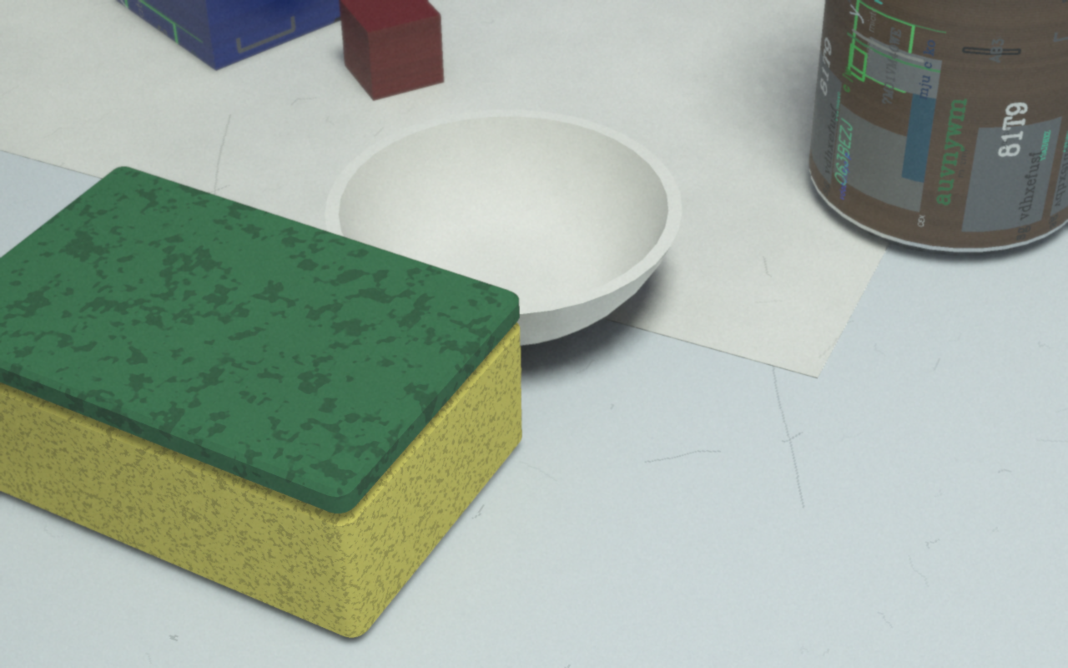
is the point at <218, 317> further away than 860 mm from cam Answer: No.
By how much does the camera's distance to the point at <443, 78> exceed its distance to the point at <1042, 443>? Answer: Depth difference is 112 mm.
Of the sponge at <251, 393> and the block at <392, 45>, which one is farther from the camera? Answer: It's the block.
